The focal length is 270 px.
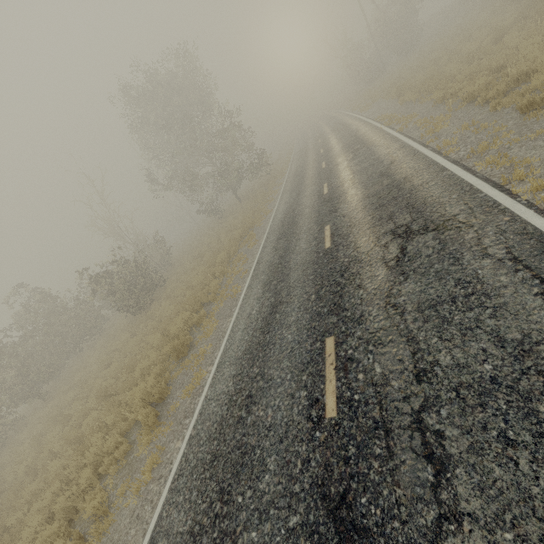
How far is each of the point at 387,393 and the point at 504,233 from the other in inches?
129

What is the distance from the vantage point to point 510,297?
3559mm

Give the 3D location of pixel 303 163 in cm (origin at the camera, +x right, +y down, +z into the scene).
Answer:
(259, -880, 2209)

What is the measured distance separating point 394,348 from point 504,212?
323 cm

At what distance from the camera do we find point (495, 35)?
12977 mm

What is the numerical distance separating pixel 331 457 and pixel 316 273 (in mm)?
4459

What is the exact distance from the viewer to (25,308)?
768 inches

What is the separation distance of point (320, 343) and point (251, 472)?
2.30 m

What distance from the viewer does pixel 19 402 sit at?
1811 cm

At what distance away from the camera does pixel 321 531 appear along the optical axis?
294 centimetres

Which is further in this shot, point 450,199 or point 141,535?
point 450,199

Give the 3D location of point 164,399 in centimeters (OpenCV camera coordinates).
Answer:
(-317, 375, 802)

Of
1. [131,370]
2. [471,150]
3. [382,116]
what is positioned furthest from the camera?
[382,116]

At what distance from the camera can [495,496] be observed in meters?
2.34

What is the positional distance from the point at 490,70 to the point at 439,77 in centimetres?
375

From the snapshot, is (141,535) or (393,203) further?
(393,203)

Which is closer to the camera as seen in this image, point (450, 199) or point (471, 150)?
point (450, 199)

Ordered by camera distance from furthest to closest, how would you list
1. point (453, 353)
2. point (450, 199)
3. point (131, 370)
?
point (131, 370) → point (450, 199) → point (453, 353)

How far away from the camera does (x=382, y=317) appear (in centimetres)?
464

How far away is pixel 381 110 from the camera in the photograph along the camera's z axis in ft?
63.4

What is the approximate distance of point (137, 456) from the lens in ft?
22.2

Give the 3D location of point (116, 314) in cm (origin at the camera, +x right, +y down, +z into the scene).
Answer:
(-1544, 419, 2708)
